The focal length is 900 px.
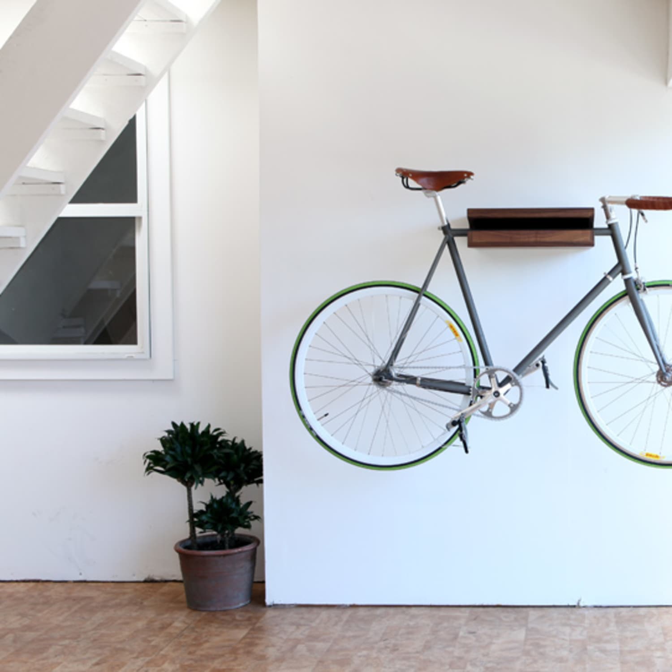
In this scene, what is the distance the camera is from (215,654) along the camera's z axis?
3.08 metres

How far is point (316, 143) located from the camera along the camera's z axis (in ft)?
11.7

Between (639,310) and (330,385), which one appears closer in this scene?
(639,310)

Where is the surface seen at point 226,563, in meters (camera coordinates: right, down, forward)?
(-0.43, 0.90, 3.54)

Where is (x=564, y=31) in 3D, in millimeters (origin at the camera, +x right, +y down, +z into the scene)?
(881, -1174, 3451)

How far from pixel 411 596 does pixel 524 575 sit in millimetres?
453

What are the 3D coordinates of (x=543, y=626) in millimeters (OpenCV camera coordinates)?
(765, 1070, 3299)

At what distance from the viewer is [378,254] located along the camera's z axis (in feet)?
11.6

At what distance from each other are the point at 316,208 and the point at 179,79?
3.13 feet

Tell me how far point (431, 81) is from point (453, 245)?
0.71 m

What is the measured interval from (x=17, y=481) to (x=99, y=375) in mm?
614

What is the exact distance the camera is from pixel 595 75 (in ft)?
11.3

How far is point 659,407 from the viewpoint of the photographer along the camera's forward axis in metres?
3.46

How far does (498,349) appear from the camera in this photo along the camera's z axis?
3.51 meters

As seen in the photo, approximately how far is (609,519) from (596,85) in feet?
5.51

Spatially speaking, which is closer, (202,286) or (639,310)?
(639,310)

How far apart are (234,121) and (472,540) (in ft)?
6.72

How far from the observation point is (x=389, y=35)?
11.5ft

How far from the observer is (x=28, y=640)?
3.28 metres

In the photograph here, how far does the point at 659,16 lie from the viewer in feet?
11.1

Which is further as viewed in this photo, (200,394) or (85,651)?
(200,394)
